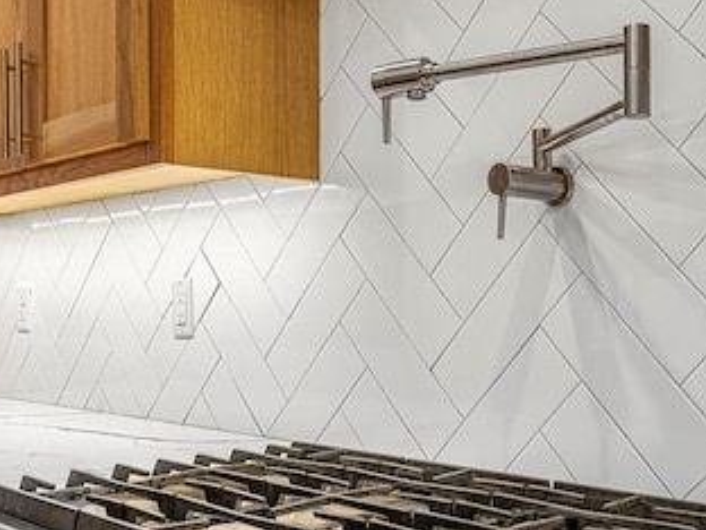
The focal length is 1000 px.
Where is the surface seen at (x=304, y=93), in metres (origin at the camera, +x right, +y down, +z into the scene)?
(-0.08, -0.28, 1.68)

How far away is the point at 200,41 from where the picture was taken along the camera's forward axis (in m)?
1.53

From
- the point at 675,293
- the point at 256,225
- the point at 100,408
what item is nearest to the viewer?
the point at 675,293

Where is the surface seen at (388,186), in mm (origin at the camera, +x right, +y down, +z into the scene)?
(53, -120, 1564)

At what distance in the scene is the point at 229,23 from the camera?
1.58 meters

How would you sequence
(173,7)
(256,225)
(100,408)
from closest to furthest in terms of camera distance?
(173,7) < (256,225) < (100,408)

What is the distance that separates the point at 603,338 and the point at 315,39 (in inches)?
29.1

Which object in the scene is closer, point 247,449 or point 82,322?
point 247,449

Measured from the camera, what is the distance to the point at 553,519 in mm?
1007

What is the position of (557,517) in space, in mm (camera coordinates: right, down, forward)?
(209, 259, 1021)

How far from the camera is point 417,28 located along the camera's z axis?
154cm

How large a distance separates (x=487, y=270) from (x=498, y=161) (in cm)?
15

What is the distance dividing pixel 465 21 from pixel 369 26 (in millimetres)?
199

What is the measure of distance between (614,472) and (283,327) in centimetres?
66

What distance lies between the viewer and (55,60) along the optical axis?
1645 millimetres

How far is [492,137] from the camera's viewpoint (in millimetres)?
1425

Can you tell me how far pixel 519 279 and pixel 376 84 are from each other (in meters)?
0.33

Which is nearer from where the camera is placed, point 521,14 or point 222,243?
point 521,14

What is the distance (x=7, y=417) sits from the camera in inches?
83.0

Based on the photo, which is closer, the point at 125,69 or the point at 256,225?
the point at 125,69

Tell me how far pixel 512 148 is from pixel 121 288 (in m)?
1.02

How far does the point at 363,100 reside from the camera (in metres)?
1.62

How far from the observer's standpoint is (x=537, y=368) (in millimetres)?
1352
